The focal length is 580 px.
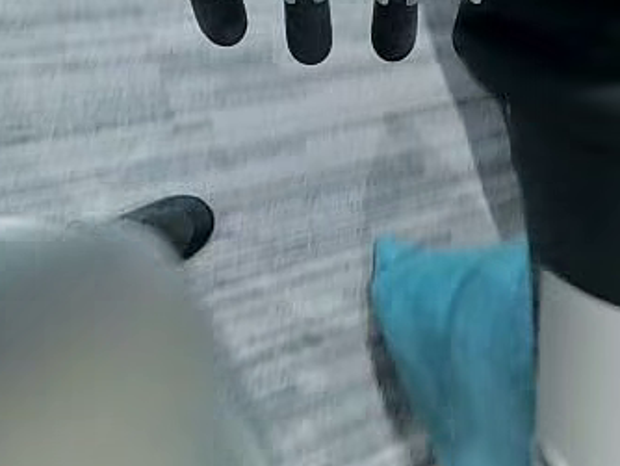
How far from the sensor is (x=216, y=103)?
62.8 cm

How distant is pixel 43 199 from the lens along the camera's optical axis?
0.569m

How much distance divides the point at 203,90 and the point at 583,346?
605mm

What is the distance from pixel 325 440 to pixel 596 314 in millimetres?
545

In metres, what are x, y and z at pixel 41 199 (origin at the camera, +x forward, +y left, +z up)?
(0.568, 0.253, 0.033)

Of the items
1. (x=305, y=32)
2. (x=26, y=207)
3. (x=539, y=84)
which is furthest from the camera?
(x=26, y=207)

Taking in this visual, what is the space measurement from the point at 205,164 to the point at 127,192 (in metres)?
0.081

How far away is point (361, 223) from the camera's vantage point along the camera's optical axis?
63.8cm

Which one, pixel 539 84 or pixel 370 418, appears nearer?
pixel 539 84

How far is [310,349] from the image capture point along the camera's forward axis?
59.2 centimetres

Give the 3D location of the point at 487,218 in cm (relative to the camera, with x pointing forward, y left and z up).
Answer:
(68.6, -21.3, 1.8)

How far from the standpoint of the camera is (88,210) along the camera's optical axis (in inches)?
22.62

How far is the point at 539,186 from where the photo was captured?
63 mm

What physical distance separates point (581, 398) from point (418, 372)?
465 millimetres

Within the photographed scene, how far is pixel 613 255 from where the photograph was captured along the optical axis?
59 millimetres

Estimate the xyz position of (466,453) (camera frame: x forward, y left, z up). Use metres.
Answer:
(0.460, -0.122, -0.170)

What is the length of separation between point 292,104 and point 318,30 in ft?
1.527

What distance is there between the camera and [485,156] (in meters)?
0.707

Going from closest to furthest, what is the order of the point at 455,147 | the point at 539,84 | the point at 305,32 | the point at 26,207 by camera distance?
the point at 539,84, the point at 305,32, the point at 26,207, the point at 455,147

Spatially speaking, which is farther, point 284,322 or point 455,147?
point 455,147

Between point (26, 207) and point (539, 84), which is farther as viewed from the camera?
point (26, 207)

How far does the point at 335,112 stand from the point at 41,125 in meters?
0.304

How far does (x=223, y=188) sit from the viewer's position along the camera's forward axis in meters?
0.609
